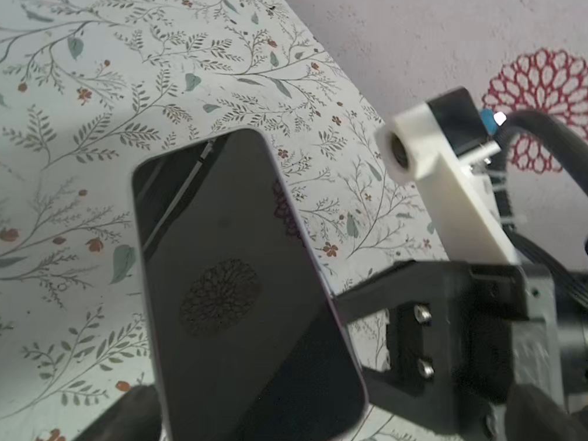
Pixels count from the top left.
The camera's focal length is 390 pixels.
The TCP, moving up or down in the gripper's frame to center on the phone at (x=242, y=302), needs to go 1.0 inches down.
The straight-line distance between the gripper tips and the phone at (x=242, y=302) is 3.0 inches.
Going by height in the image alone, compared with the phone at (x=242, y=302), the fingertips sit lower.
